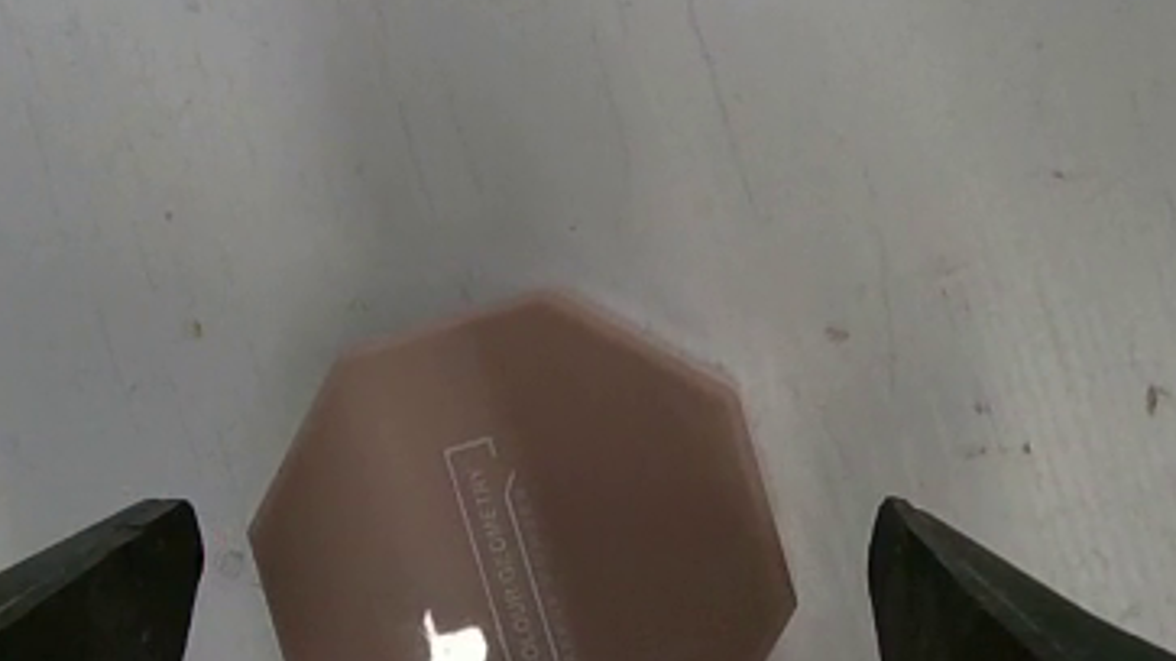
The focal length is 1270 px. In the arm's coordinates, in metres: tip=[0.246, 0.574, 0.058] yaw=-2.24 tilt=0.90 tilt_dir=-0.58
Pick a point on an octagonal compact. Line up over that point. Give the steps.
Octagonal compact: pixel (526, 565)
Where the gripper would land: (530, 535)
Error right in the image ≈ -0.001 m
Error up in the image ≈ -0.003 m
Image right, in the arm's axes = (cos(yaw), sin(yaw)) = (cos(-2.24), sin(-2.24)) = (-0.620, -0.784)
Image up, in the arm's axes = (-sin(yaw), cos(yaw)) = (0.784, -0.620)
Move = error right × image right + error up × image up = -0.001 × (-0.620, -0.784) + (-0.003) × (0.784, -0.620) = (-0.002, 0.003) m
Target = tip + move = (0.246, 0.574) + (-0.002, 0.003) = (0.244, 0.577) m
Distance to move = √((-0.002)² + 0.003²) = 0.004 m
Lined up to begin with (within 0.02 m)? 0.004 < 0.02, so yes
